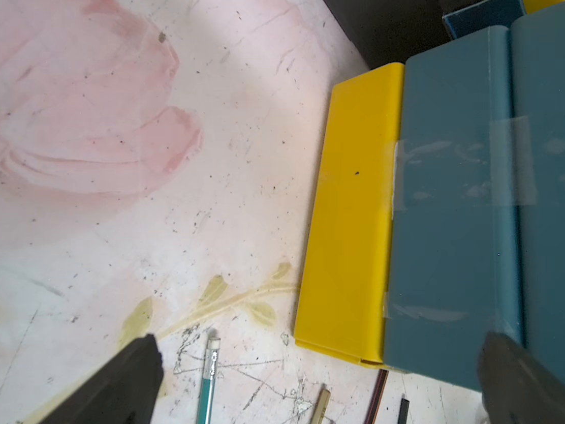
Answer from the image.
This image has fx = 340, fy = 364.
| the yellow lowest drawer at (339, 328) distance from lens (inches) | 8.8 |
